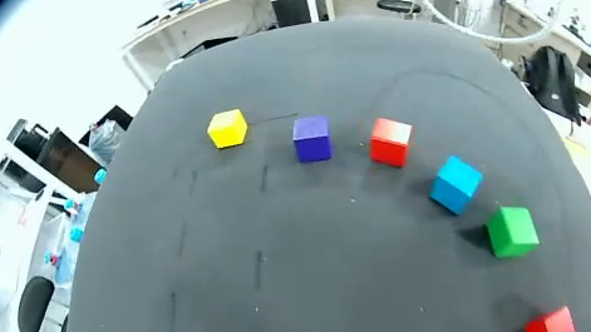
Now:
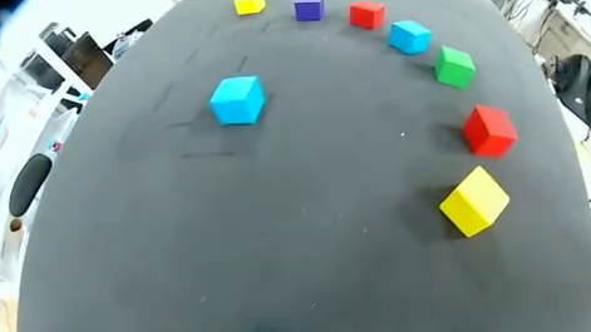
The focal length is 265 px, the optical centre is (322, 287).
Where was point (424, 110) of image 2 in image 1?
[489, 322]
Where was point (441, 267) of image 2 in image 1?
out of view
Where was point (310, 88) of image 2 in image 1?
[364, 323]
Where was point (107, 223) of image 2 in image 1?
out of view
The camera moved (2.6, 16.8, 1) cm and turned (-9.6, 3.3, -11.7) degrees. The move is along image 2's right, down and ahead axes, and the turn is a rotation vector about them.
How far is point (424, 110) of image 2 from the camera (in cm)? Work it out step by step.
Same point in image 1: (489, 322)
Lens distortion: too large to triangulate
Depth by eye ≈ 17.1 cm
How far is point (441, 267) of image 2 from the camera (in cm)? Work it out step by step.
Same point in image 1: out of view, so can't triangulate
Depth by eye ≈ 15.6 cm
